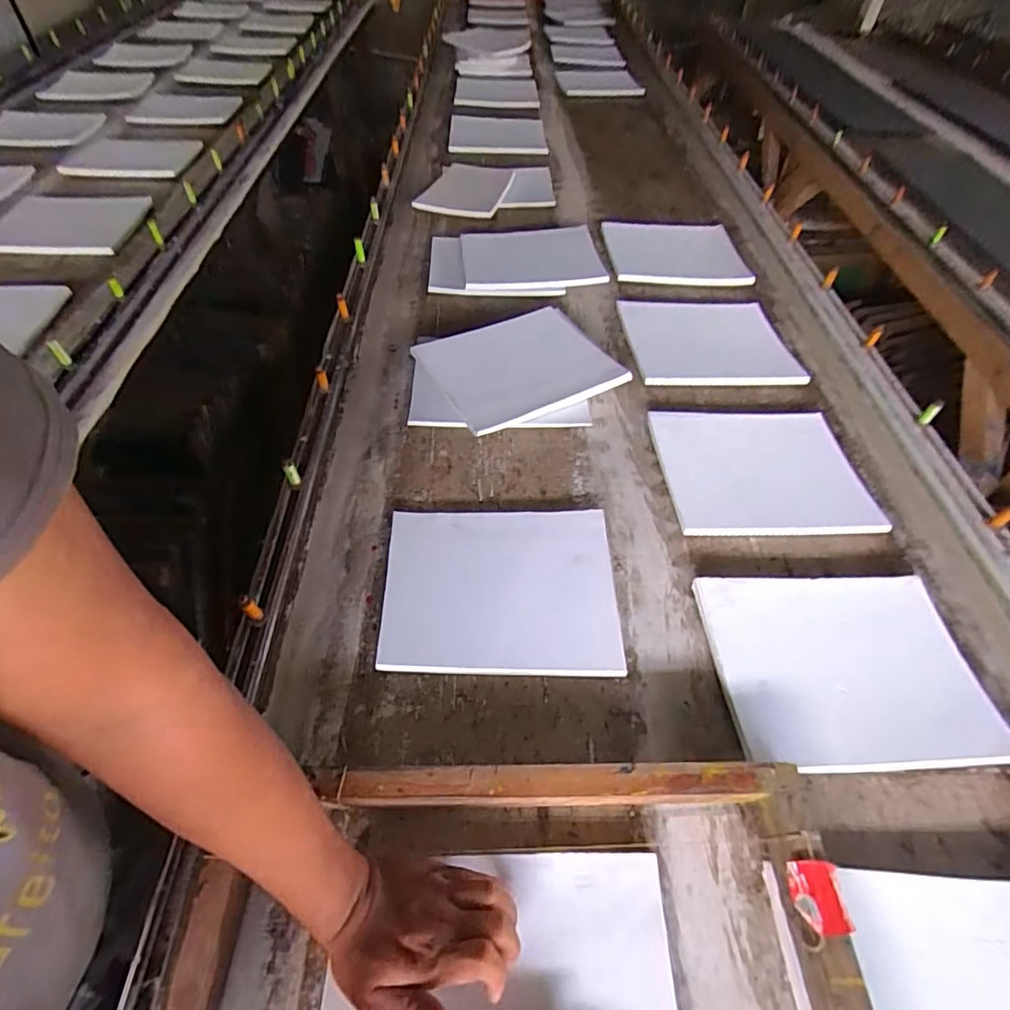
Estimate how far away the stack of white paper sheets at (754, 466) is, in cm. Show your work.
Edges: (650, 413), (889, 531)
Actual span ≈ 38.4 cm
Span in the image = sqrt((889 - 650)^2 + (531 - 413)^2) = 267 px
Focal length ≈ 550 px
Distance = focal length * actual span / span in the image = 550 * 38.4 / 267 = 79.1 cm
